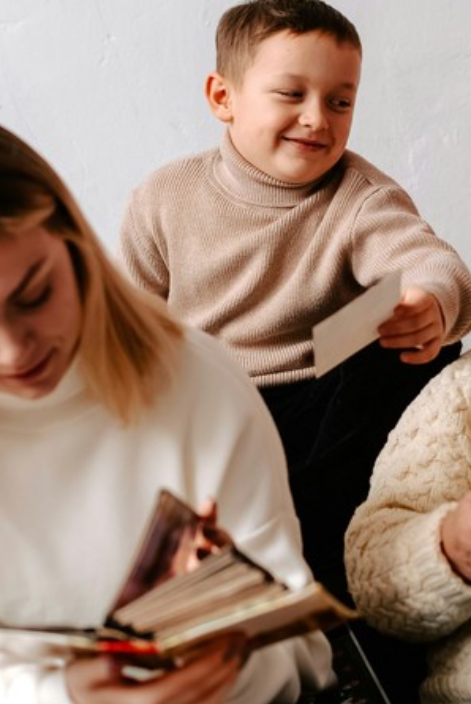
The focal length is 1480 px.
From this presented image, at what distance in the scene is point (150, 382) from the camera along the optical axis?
1552mm

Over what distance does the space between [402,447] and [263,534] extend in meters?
0.33

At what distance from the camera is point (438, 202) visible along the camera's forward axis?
2651 mm

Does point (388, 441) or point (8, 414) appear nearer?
point (8, 414)

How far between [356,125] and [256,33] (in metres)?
0.51

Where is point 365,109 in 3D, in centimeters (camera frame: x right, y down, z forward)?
(23, -43, 262)

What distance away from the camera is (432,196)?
2.65 meters

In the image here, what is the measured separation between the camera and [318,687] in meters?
1.65

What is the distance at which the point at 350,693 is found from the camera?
5.73ft

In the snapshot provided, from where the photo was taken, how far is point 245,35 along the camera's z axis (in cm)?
218

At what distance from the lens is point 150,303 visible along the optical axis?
1.58 meters

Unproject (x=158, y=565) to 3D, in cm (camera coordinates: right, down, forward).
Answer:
(-7, 19, 132)

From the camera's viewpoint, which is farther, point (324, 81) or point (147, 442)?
point (324, 81)

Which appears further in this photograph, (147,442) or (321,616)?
(147,442)

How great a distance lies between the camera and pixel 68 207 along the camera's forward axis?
1.49 m

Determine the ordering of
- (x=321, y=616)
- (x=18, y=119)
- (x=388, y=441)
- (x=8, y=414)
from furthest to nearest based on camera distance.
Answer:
1. (x=18, y=119)
2. (x=388, y=441)
3. (x=8, y=414)
4. (x=321, y=616)

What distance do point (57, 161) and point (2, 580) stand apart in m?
1.28

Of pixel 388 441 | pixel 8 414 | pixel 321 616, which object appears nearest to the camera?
pixel 321 616

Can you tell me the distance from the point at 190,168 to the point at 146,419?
0.82m

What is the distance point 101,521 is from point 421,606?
0.39m

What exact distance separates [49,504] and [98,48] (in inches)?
50.7

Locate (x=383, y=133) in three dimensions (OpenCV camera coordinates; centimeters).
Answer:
(27, -39, 263)

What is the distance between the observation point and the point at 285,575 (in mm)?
1569
